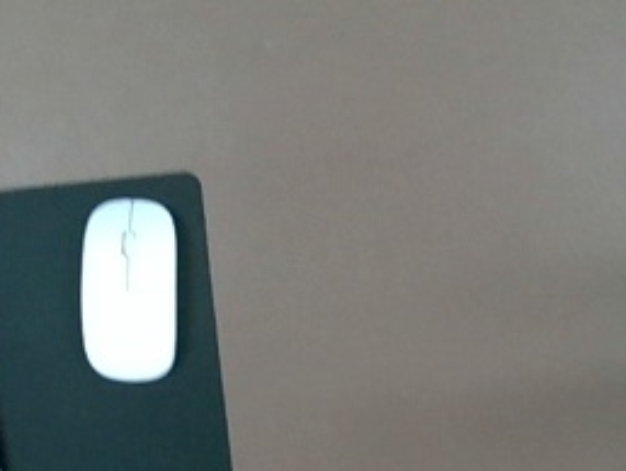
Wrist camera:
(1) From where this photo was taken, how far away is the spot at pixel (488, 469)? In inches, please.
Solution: 23.9 inches.
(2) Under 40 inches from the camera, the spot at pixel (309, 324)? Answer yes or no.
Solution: Yes.
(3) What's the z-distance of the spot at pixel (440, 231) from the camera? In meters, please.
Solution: 0.603 meters.
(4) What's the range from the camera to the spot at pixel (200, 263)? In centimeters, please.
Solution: 60.2 centimeters.
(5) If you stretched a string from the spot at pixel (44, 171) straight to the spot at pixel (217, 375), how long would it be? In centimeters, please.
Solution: 16.9 centimeters.
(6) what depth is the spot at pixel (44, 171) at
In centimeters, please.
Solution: 60.0 centimeters.
